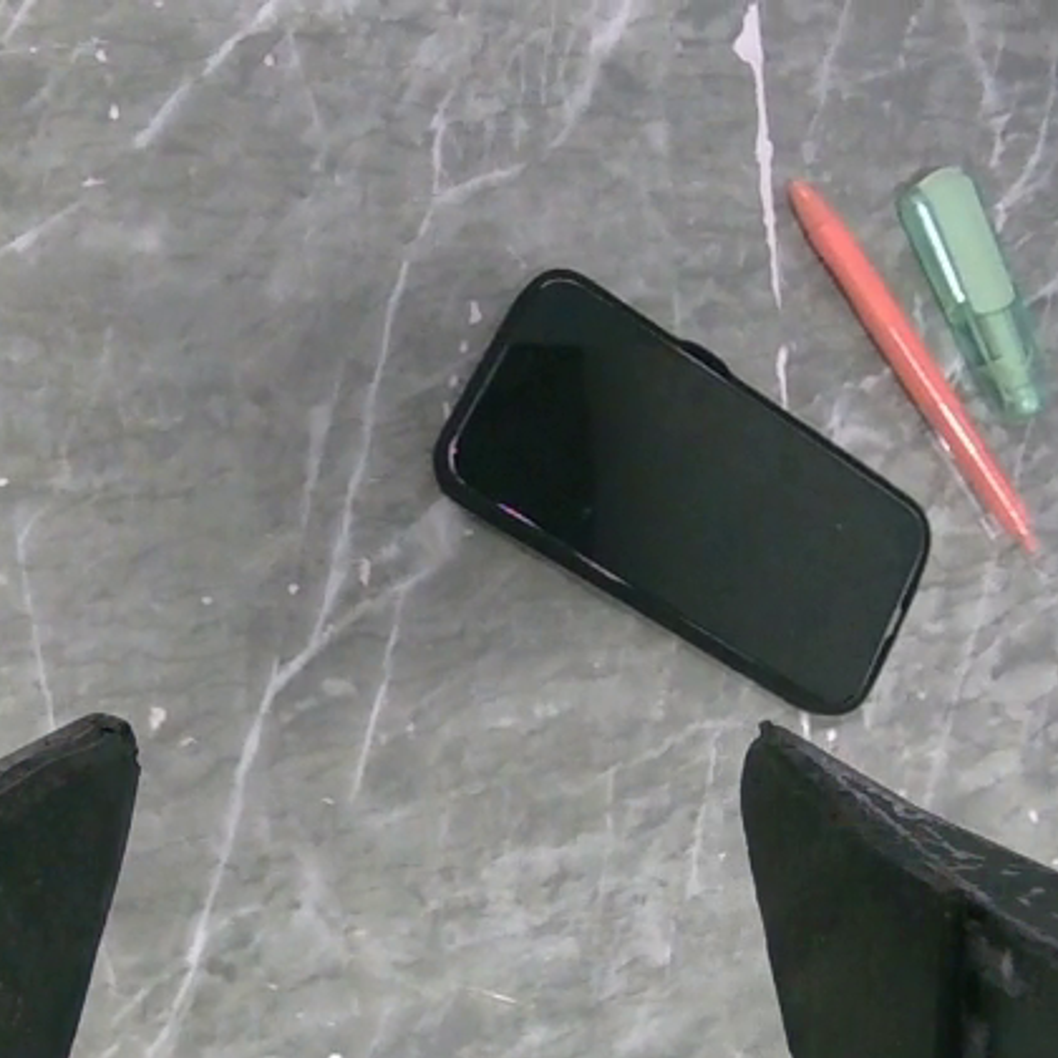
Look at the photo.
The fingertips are 15.0 centimeters off the table.
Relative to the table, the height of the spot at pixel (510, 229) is 0.0 centimeters.
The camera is 29.6 centimeters above the table.
